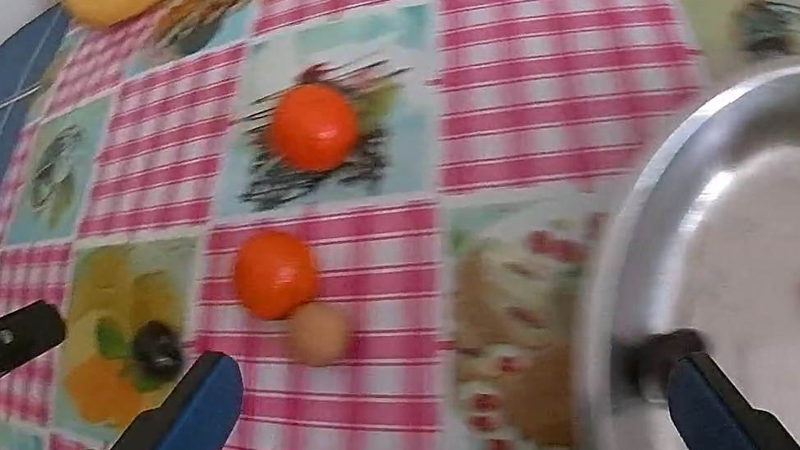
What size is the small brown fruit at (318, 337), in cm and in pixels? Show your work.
Actual size: about 2.5 cm
Edge pixels: (318, 301), (318, 367)
Size in pixels = 367 - 301 = 66 px
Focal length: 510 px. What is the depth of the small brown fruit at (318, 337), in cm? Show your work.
Depth = focal length * actual size / size in pixels = 510 * 2.5 / 66 = 19.3 cm
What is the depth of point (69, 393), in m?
0.218
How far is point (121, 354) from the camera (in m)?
0.219
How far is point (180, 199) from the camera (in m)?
0.249
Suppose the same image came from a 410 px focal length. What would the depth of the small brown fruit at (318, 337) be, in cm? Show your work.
Depth = focal length * actual size / size in pixels = 410 * 2.5 / 66 = 15.5 cm
